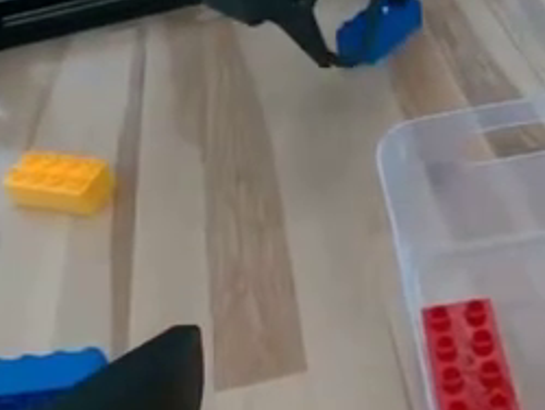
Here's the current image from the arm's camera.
Prompt: Answer true or false: the blue block seen at (9, 384) is to the right of the red block seen at (471, 376).
Response: false

Prompt: If you sort the yellow block seen at (64, 182) and the red block seen at (471, 376) by negative x ascending, which is at index 0, the yellow block seen at (64, 182) or the red block seen at (471, 376)?
Response: the red block

Prompt: If you index the photo as a matrix with rows counted from the top, does the yellow block seen at (64, 182) sit in a later row than the red block seen at (471, 376)?
Response: no

Prompt: If you pan a magnifier downward starting at the photo's top edge, which of the yellow block seen at (64, 182) or the blue block seen at (9, 384) does it pass over first?
Response: the yellow block

